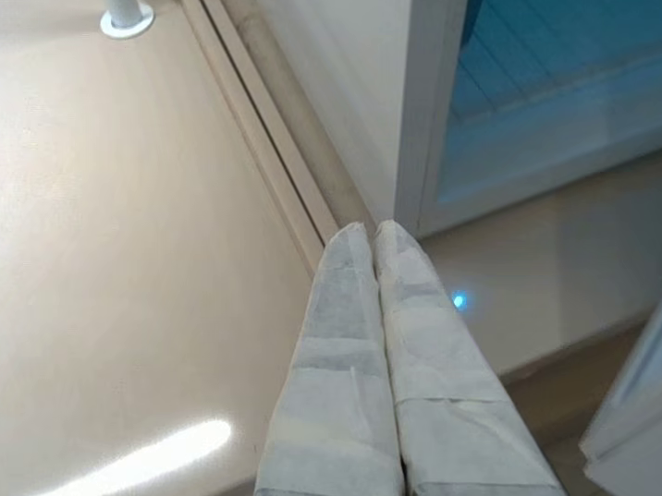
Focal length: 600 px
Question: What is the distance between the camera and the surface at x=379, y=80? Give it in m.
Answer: 0.358

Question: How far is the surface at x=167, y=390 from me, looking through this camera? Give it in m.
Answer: 0.438

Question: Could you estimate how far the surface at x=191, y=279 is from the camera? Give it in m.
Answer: 0.488

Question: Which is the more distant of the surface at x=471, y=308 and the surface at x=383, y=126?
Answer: surface at x=471, y=308

